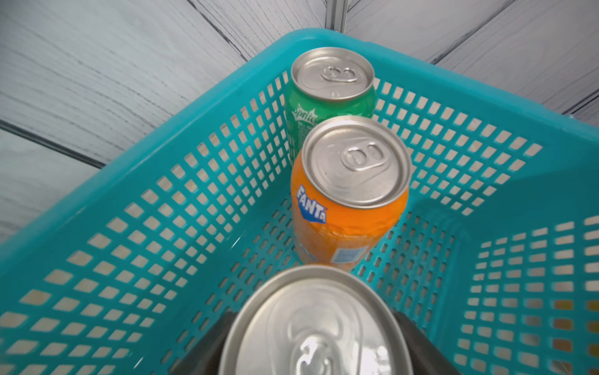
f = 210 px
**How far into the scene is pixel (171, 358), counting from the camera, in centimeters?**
15.2 cm

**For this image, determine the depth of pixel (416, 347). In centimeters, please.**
6.8 cm

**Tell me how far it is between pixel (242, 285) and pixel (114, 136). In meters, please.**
0.169 m

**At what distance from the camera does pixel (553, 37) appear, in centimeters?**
28.8 cm

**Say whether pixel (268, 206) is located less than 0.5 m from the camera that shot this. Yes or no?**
yes

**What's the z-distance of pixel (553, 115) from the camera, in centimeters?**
13.2 cm

